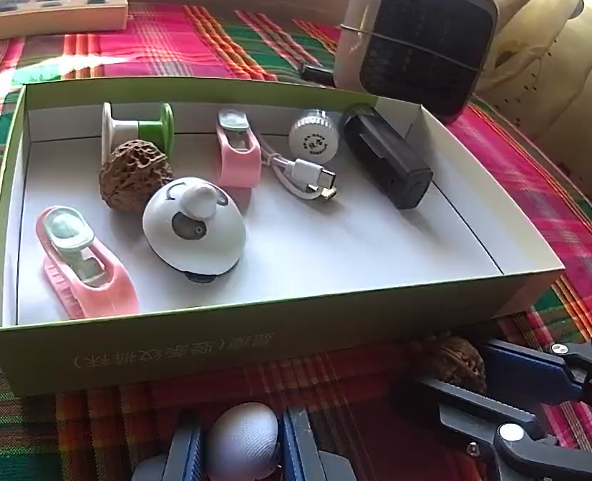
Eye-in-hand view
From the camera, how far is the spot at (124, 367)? Roughly 11.4 cm.
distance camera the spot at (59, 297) Looks like 13.5 cm.
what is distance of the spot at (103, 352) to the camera About 10.5 cm from the camera.
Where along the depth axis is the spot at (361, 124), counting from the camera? Looks like 25.2 cm.
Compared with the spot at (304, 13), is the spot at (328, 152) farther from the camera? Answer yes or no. no
